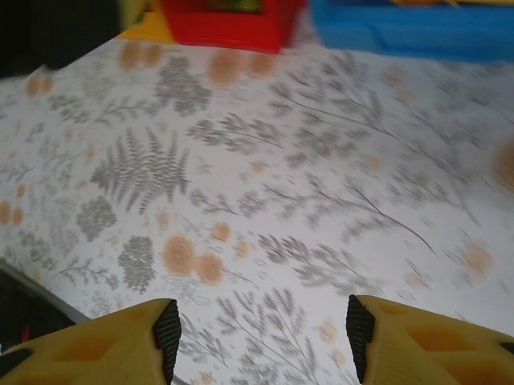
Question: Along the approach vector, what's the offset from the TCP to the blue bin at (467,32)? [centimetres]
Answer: 12.1 cm

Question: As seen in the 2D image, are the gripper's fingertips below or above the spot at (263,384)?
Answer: Above

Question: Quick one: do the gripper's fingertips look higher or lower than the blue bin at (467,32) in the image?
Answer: Lower

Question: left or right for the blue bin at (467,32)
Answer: Right

